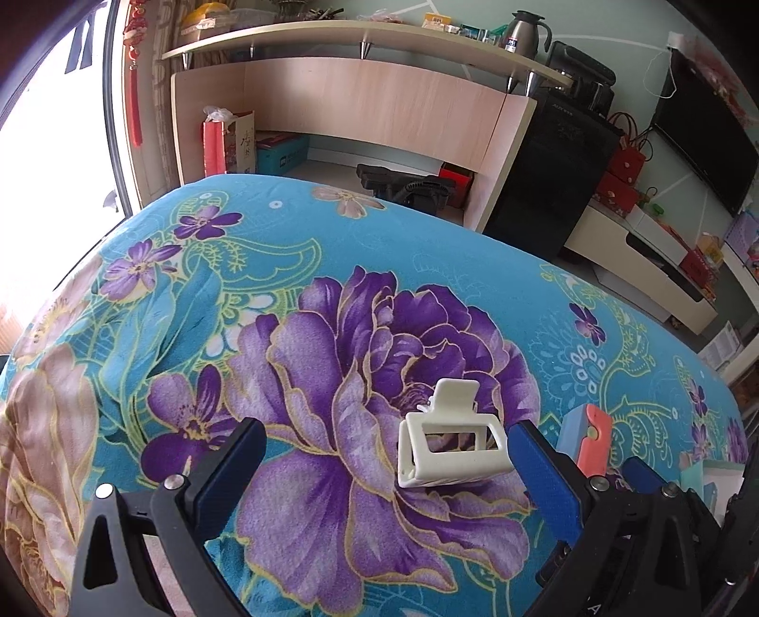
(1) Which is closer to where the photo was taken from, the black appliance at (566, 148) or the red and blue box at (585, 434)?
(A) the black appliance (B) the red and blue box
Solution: B
